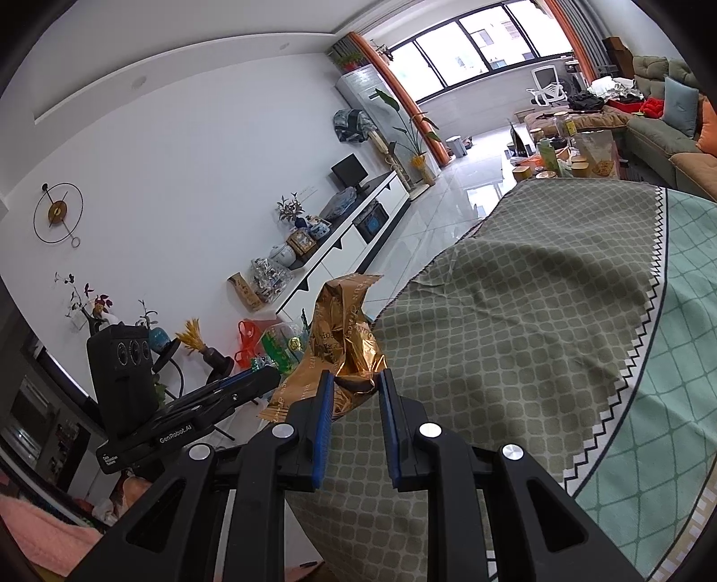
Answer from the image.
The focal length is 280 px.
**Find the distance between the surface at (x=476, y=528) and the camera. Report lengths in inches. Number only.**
1.6

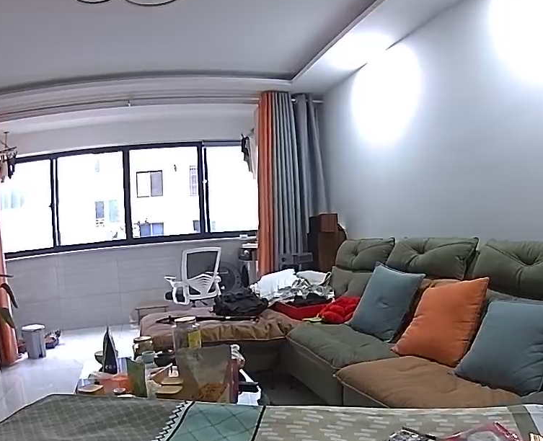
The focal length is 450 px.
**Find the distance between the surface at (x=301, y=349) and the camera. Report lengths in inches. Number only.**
82.1

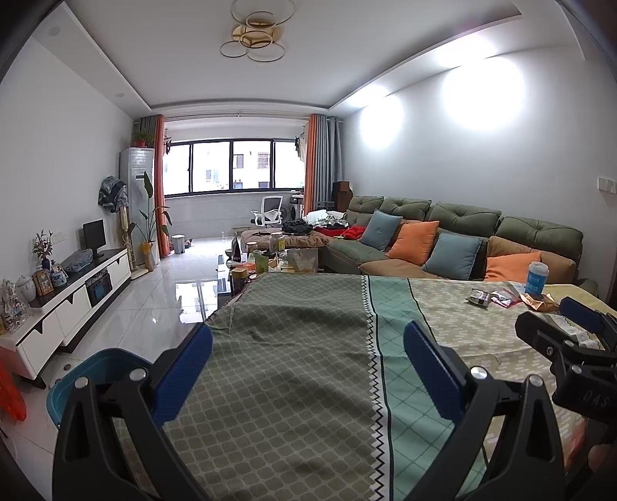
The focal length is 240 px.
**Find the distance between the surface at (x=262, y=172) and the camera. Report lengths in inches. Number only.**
183.3

